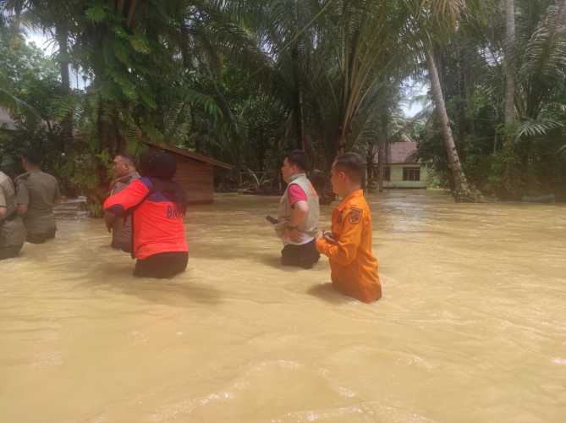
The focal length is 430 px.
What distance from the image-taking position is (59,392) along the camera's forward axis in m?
1.79

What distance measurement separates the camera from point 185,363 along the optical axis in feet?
6.90

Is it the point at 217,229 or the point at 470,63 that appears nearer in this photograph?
the point at 217,229

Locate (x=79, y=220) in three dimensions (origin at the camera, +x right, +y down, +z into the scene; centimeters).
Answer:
(-440, 19, 925)

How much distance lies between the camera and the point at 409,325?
9.31 feet

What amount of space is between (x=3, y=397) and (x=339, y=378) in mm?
1422

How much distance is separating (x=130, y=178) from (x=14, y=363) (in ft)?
10.7

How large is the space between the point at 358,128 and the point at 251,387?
53.2ft

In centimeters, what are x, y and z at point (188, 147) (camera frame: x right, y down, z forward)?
(-524, -354, 2372)

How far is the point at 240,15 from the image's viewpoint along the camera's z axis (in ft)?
35.6

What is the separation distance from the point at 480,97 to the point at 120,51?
18.0 m

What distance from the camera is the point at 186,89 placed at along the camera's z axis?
963 centimetres

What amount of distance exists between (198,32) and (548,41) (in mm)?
11143

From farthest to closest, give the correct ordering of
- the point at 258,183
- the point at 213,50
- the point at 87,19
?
the point at 258,183, the point at 213,50, the point at 87,19

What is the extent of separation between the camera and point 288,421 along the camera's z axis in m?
1.64

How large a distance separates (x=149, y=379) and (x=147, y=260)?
1.95 m

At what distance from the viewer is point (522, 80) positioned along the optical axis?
15.2 metres

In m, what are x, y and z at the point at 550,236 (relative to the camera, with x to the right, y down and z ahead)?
(4.41, 0.41, 7.07)

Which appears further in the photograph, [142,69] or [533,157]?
[533,157]

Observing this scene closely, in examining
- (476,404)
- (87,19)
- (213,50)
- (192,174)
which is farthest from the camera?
(192,174)

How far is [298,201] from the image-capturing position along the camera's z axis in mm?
4164

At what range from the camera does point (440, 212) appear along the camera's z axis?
38.8 feet
